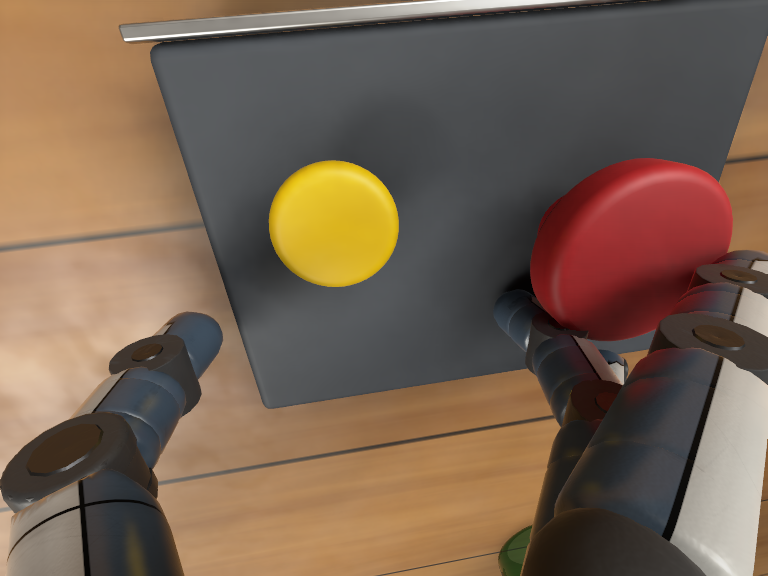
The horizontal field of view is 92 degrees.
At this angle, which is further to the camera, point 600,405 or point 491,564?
point 491,564

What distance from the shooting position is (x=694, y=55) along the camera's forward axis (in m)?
0.11

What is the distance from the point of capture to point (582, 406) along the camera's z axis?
8.3 centimetres

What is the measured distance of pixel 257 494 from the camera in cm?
21.8

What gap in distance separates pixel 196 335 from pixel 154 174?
2.41 inches

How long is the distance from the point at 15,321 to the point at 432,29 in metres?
0.19

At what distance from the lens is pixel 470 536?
0.880ft

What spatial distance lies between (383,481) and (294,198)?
0.20 meters

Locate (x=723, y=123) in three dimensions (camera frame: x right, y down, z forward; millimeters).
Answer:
(112, -54, 122)

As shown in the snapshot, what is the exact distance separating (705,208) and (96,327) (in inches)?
8.54

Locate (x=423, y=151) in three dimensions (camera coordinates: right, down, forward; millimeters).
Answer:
(12, -42, 113)

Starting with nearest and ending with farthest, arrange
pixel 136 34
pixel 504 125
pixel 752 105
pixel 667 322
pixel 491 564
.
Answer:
1. pixel 667 322
2. pixel 136 34
3. pixel 504 125
4. pixel 752 105
5. pixel 491 564

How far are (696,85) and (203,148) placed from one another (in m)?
0.15

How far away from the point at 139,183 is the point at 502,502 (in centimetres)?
27.8

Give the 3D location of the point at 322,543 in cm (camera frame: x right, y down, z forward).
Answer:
(-4.1, 17.2, 24.9)

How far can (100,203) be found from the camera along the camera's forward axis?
0.441ft

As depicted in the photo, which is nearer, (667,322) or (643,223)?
(667,322)

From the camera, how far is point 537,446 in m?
0.23

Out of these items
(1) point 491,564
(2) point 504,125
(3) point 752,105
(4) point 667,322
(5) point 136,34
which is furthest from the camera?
(1) point 491,564

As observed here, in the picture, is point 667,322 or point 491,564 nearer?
point 667,322

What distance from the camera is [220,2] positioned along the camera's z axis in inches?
4.44

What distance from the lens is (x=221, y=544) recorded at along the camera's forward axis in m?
0.23

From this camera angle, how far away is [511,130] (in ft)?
0.37
